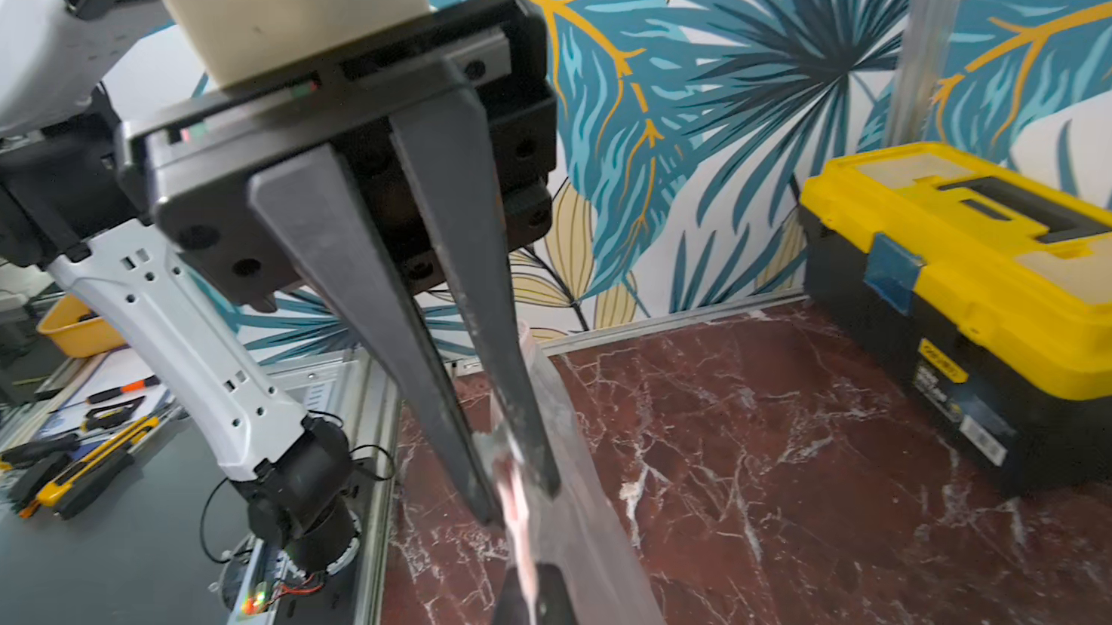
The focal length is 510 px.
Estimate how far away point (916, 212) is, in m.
0.501
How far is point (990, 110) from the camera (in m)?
0.571
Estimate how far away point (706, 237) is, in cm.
74.4
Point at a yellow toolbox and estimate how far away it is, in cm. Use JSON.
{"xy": [1007, 295], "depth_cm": 40.5}
